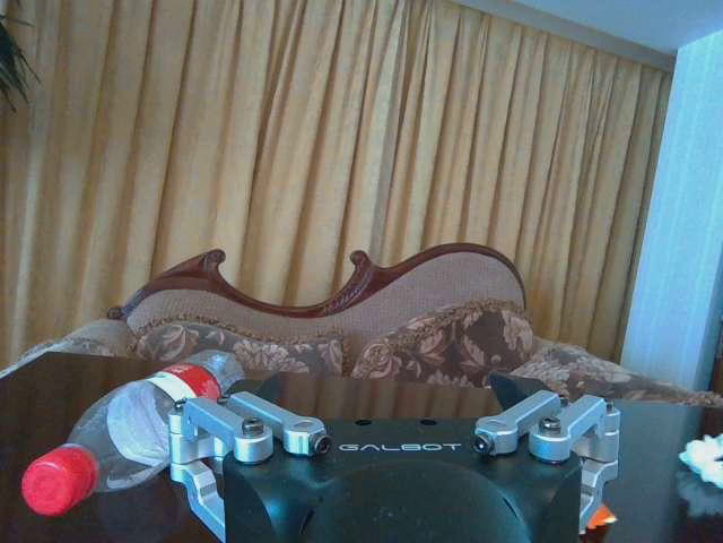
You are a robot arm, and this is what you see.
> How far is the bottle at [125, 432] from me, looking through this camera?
I'd estimate 30.4 centimetres.
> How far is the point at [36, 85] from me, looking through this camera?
I'd estimate 191.9 centimetres.
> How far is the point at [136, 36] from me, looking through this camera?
I'd estimate 199.5 centimetres.
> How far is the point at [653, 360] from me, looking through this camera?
I'd estimate 217.3 centimetres.
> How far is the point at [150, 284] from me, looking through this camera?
I'd estimate 162.7 centimetres.
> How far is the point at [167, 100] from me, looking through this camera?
I'd estimate 205.9 centimetres.
